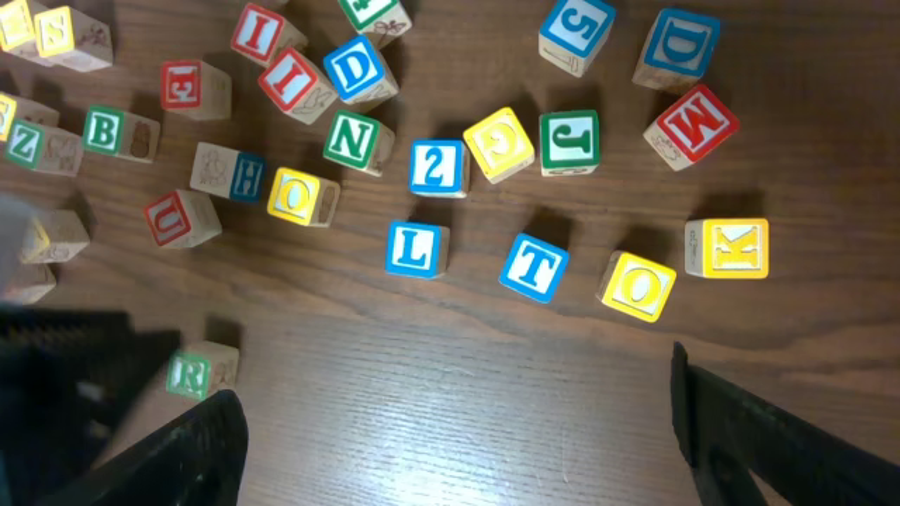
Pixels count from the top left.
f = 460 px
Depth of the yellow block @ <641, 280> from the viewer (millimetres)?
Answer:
Roughly 238 millimetres
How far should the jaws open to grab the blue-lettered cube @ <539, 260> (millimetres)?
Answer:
Roughly 30 millimetres
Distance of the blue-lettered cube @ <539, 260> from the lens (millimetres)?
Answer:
Roughly 248 millimetres
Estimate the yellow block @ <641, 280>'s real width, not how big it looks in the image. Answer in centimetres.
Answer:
Roughly 3.0 centimetres
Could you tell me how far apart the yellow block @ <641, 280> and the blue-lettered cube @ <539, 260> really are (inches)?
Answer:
Roughly 2.1 inches
